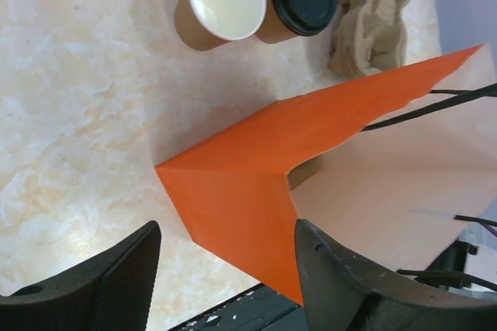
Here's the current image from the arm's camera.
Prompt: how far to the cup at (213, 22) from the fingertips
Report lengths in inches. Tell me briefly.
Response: Around 10.2 inches, I'd say.

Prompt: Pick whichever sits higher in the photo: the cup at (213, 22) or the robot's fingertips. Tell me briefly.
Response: In the photo, the cup at (213, 22) appears higher than the robot's fingertips.

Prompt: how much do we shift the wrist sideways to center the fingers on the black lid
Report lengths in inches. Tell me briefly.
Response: About 3.4 inches to the right.

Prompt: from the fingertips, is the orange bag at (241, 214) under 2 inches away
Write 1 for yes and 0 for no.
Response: 0

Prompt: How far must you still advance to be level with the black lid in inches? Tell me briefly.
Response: About 12.0 inches, forward only.

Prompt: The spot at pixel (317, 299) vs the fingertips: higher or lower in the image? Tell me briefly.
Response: The spot at pixel (317, 299) is lower in the image.

